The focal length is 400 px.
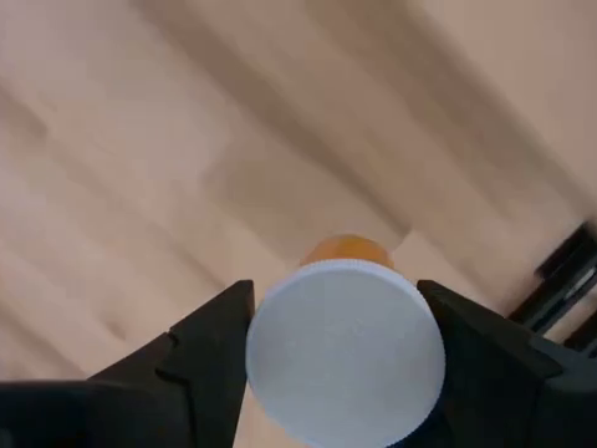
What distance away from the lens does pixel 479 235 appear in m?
0.330

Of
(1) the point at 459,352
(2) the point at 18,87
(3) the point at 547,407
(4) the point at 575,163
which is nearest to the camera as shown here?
(3) the point at 547,407

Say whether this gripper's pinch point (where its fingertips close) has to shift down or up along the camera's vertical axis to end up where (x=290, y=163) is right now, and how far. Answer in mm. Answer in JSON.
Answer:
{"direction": "up", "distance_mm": 66}

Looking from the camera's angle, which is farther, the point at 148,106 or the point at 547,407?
the point at 148,106

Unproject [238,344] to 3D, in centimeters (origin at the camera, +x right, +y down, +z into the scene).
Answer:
(-1.3, 2.5, 8.5)

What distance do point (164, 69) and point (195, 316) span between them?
269 millimetres

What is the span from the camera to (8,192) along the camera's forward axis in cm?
31.0

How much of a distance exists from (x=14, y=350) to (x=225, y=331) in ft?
1.130

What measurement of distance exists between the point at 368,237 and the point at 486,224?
9.8cm

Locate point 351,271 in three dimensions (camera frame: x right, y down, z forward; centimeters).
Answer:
(1.1, 1.0, 8.6)

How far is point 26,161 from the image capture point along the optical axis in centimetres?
30.7

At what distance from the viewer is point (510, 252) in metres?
0.334

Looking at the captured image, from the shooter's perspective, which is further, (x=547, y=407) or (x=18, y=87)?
(x=18, y=87)

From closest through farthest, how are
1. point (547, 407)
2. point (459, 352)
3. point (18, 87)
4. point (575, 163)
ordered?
point (547, 407) < point (459, 352) < point (18, 87) < point (575, 163)

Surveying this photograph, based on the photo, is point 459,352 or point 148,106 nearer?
point 459,352

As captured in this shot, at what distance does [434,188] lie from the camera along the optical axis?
1.059 ft

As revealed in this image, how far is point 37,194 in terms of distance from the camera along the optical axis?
31.1 cm

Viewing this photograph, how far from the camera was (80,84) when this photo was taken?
0.300 m

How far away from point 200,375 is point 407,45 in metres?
0.306

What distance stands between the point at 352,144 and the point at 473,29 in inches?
4.98

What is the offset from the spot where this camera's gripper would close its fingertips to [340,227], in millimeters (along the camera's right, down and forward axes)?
(22, -16, 215)

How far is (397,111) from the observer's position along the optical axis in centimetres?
31.3

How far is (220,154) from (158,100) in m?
0.061

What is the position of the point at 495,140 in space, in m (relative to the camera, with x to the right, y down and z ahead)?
(0.157, -0.067, 0.319)

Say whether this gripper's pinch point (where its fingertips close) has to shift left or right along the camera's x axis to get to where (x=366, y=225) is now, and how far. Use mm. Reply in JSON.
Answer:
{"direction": "right", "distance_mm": 43}

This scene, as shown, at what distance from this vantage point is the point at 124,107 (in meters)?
0.303

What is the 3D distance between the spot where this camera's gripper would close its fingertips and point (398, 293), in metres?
0.026
